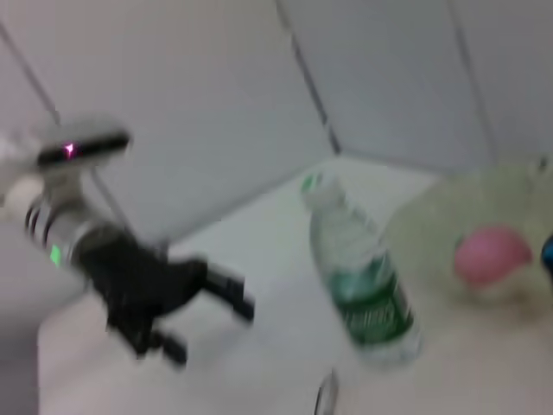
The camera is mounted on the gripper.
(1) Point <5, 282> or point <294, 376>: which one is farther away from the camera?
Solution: Point <5, 282>.
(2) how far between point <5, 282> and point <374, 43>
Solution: Around 650mm.
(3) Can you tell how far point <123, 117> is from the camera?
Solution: Around 857mm.
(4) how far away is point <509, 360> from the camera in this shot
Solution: Around 402mm.
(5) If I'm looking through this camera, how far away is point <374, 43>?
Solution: Around 717mm.
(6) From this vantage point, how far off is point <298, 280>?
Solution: Around 635mm.
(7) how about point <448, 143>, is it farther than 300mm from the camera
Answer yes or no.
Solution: Yes.
